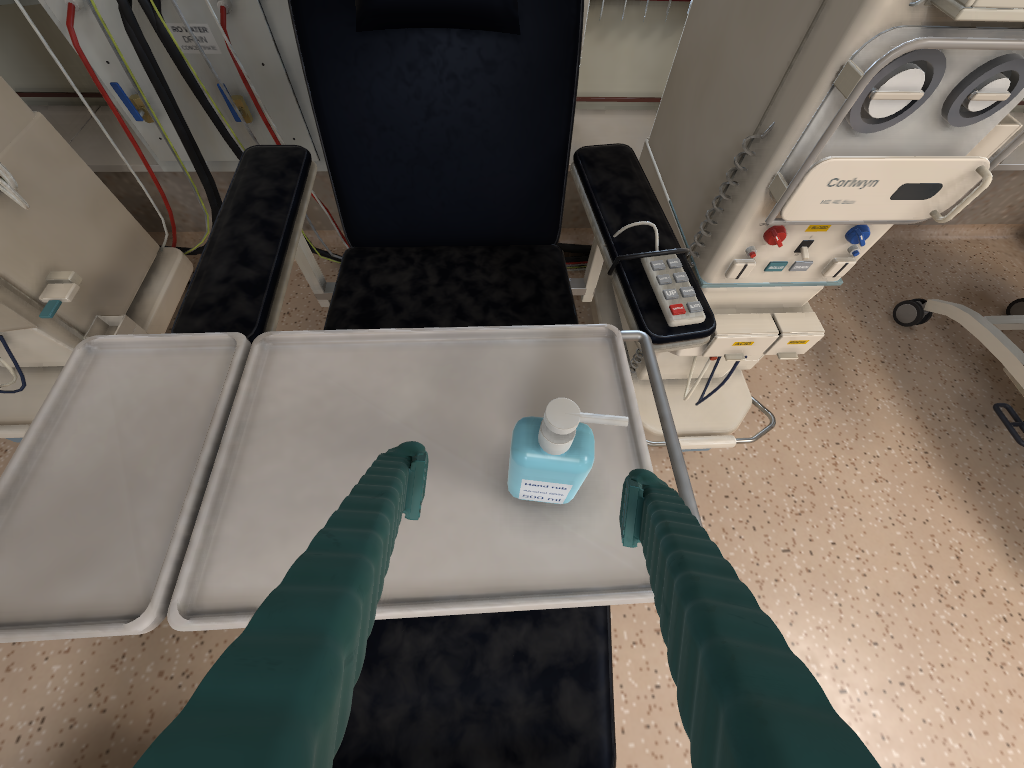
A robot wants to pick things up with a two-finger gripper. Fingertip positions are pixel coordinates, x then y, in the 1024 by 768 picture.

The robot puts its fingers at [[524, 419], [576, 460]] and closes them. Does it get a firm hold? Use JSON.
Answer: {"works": true}

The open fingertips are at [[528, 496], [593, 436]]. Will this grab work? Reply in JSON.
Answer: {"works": false, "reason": "finger_hits_object"}

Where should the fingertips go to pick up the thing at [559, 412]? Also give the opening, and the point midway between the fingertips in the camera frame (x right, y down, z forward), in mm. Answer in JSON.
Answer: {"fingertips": [[534, 440], [623, 430]], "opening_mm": 75, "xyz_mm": [56, 42, 342]}

